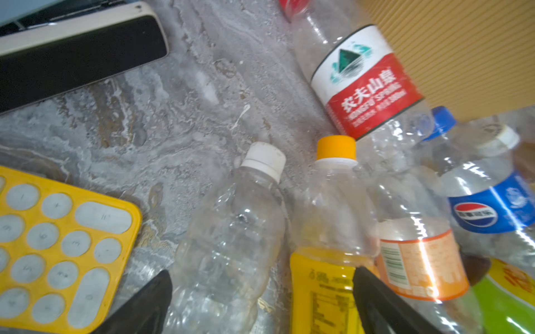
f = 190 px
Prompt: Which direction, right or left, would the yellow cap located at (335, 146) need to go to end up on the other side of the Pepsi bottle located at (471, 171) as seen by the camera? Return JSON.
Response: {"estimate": "right"}

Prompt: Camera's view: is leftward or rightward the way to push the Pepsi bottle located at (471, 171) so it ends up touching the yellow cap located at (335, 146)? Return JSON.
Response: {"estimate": "leftward"}

